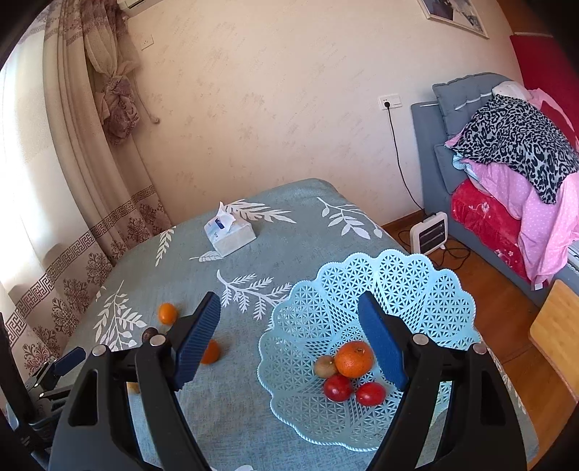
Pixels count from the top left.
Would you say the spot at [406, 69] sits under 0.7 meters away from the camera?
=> nope
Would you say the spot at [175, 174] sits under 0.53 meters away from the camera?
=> nope
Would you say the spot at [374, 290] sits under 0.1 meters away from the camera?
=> nope
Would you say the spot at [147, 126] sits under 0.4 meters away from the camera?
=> nope
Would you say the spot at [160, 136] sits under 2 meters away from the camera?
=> yep
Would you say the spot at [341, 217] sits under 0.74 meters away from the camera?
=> yep
